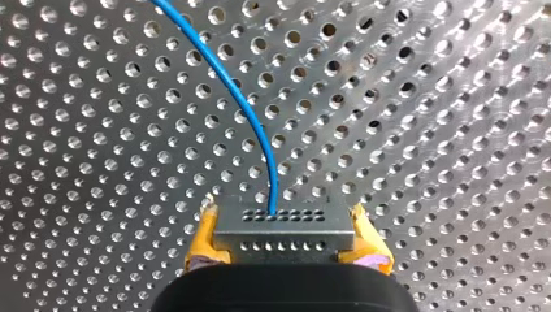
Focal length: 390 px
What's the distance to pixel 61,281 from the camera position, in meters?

Approximately 0.334m

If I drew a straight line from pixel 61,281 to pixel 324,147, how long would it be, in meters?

Approximately 0.254m

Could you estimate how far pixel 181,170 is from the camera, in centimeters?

Approximately 27.1cm

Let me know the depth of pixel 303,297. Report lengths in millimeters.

Approximately 77mm

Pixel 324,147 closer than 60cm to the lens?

Yes

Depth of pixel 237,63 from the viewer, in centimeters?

Approximately 23.2cm

